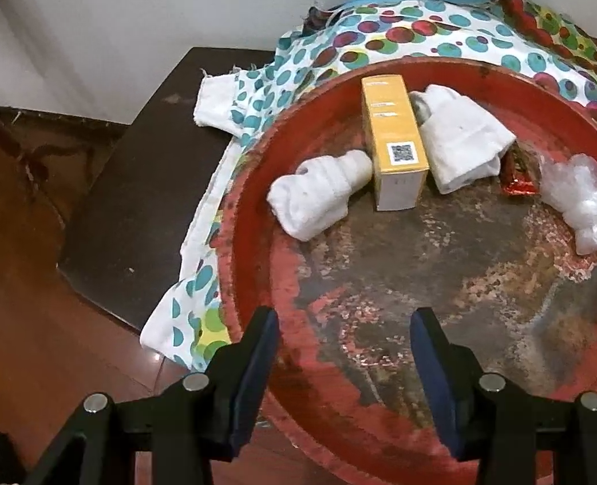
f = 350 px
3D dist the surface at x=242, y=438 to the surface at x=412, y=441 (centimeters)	15.2
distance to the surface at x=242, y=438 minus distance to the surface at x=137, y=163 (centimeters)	-41.9
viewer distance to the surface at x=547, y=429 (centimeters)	5.8
